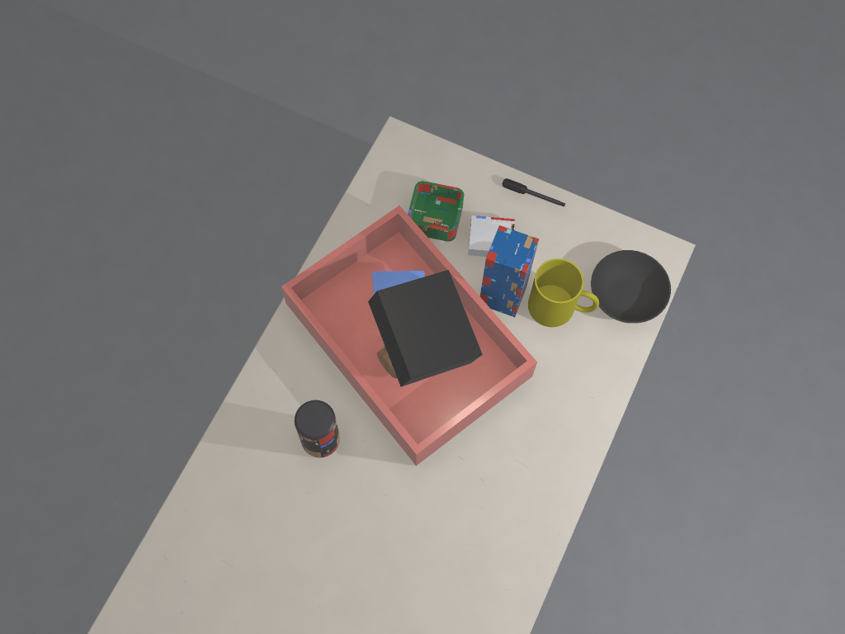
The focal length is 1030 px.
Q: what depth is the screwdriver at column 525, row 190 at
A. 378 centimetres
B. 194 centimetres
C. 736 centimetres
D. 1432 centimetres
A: B
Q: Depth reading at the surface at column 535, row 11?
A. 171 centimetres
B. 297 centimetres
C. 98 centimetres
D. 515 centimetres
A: B
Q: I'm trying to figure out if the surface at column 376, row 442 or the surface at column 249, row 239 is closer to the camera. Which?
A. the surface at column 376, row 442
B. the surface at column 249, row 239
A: A
